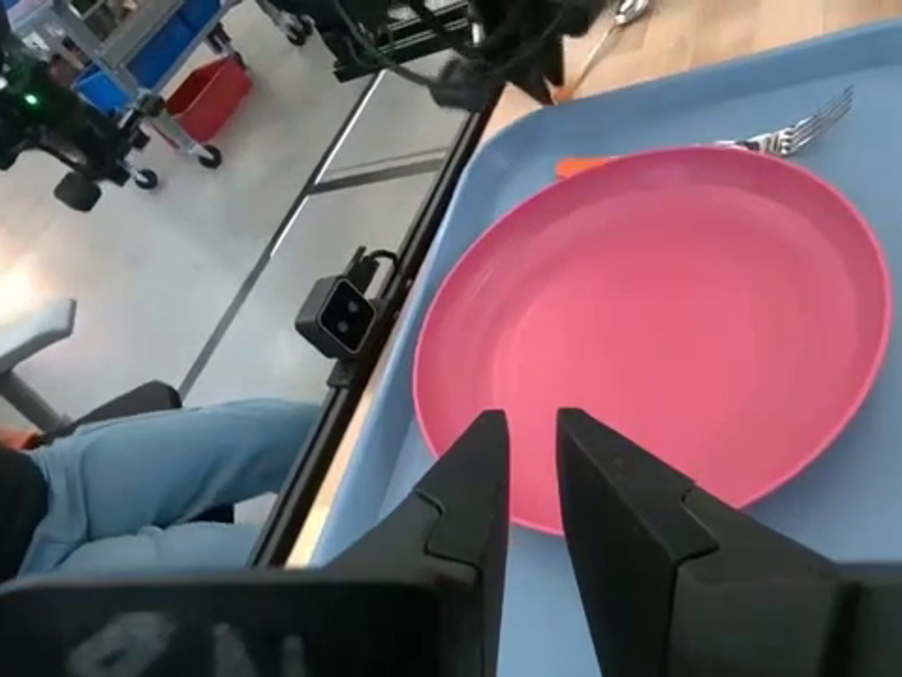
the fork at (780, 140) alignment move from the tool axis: Right: 174 mm, up: 41 mm
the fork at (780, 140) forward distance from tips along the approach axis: 300 mm
